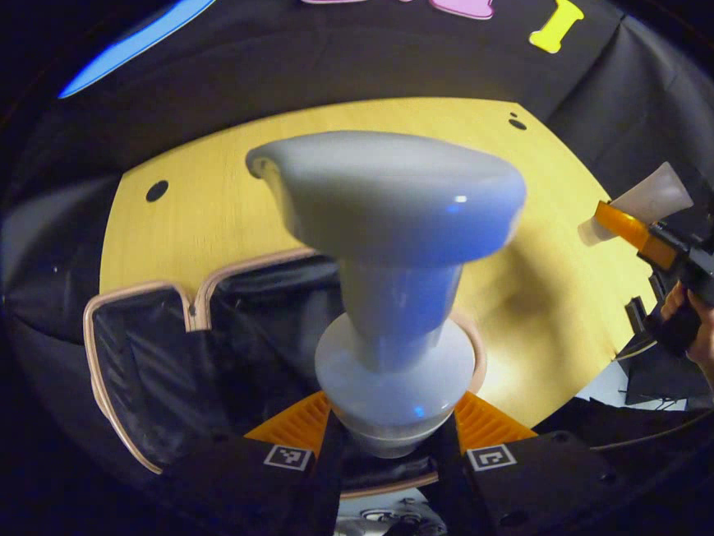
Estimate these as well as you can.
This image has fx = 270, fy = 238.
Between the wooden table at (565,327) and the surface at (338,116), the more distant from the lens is the surface at (338,116).
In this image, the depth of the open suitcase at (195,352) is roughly 9.8 inches.
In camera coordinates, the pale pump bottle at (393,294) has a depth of 2.2 inches.
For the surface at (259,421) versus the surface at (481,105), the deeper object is the surface at (481,105).
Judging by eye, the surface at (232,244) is 14.8 inches from the camera.
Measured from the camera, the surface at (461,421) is 3.4 inches away.
